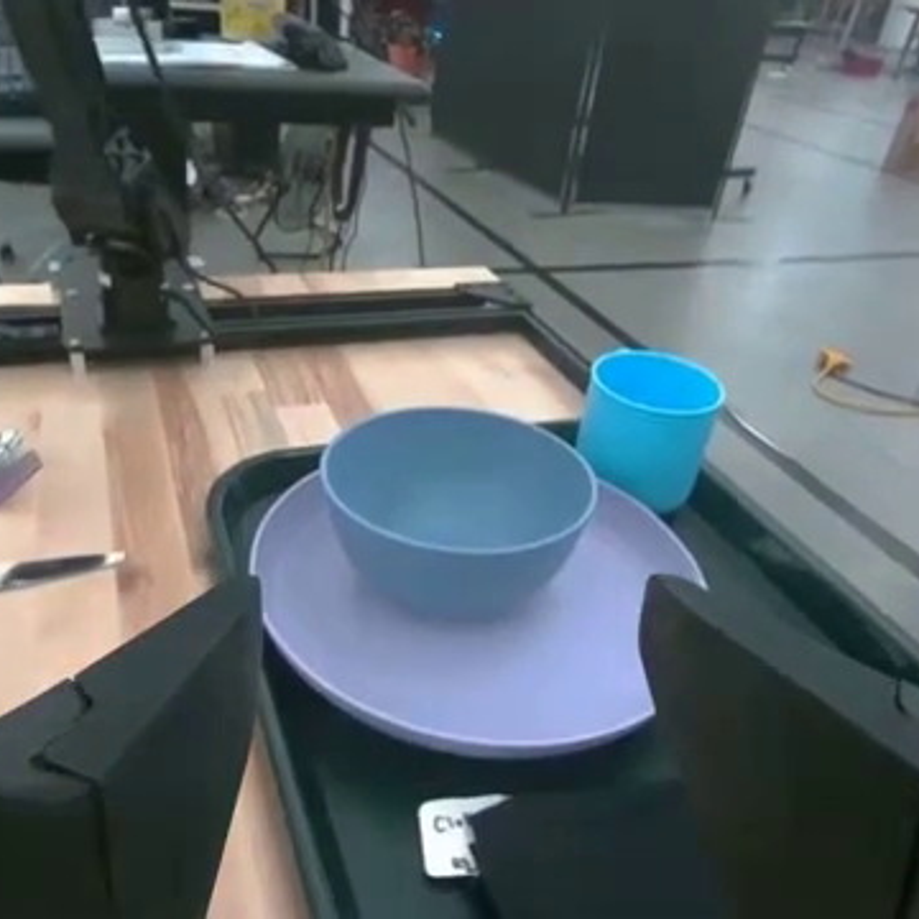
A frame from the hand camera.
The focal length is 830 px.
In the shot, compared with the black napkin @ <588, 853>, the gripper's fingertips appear higher.
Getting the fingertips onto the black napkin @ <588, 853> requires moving 7.9 centimetres to the right, 21.9 centimetres down and 17.0 centimetres forward.
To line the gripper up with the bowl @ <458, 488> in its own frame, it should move 4.1 centimetres to the right and 14.0 centimetres down.
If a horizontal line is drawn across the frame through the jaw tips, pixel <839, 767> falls below it.
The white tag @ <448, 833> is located 28.3 centimetres from the end effector's fingertips.
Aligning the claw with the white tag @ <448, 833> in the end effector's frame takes 2.1 centimetres to the right and 21.7 centimetres down.
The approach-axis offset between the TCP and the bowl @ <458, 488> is 38.0 centimetres.
